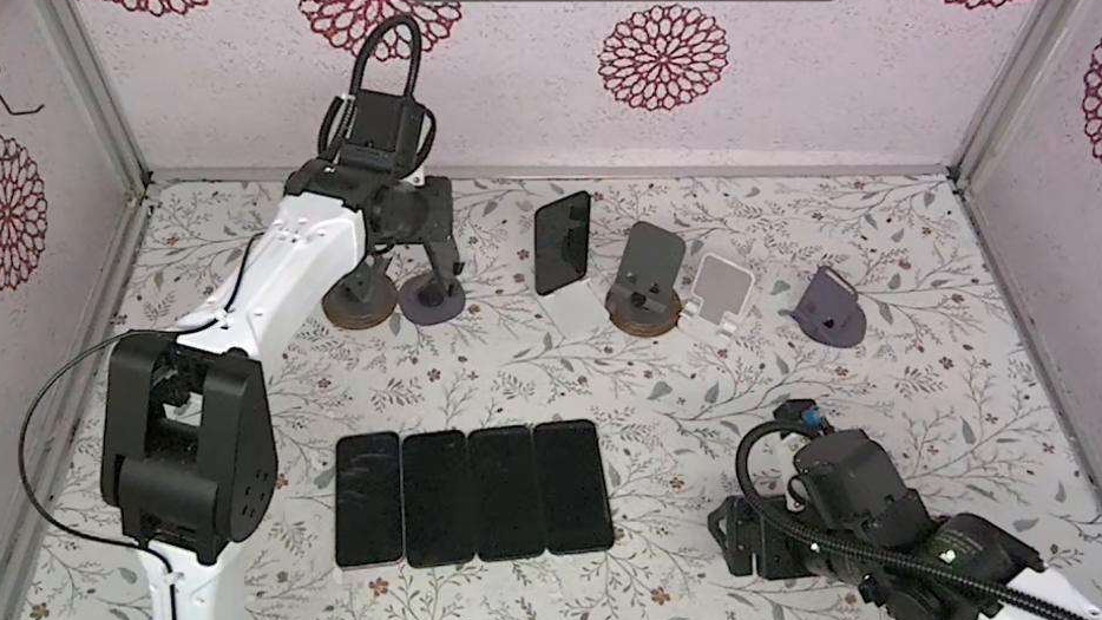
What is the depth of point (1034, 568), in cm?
56.4
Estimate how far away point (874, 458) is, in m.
0.632
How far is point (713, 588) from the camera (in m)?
0.874
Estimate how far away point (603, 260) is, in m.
1.145
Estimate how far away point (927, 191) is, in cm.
122.6
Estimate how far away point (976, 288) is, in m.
1.118
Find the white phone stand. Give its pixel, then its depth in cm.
(579, 315), 108.5 cm
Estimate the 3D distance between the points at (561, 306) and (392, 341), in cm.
21.2
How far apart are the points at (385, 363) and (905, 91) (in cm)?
77.7
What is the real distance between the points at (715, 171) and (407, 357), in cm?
53.7
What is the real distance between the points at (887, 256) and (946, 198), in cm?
15.3
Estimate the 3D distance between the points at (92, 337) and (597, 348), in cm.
64.0
